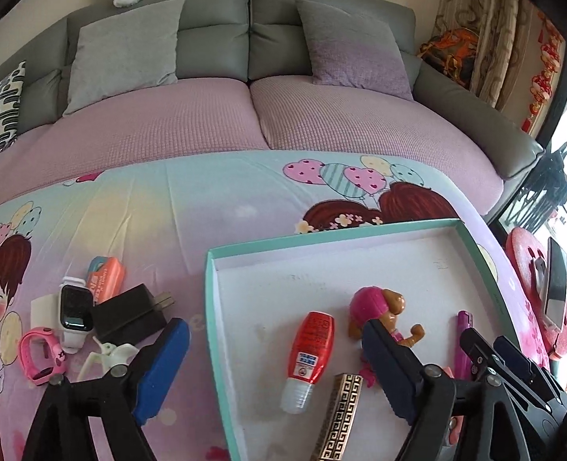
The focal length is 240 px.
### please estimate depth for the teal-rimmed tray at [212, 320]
about 0.154 m

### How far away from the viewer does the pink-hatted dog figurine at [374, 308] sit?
about 0.157 m

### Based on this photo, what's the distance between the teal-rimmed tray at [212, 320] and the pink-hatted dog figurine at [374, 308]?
about 0.114 m

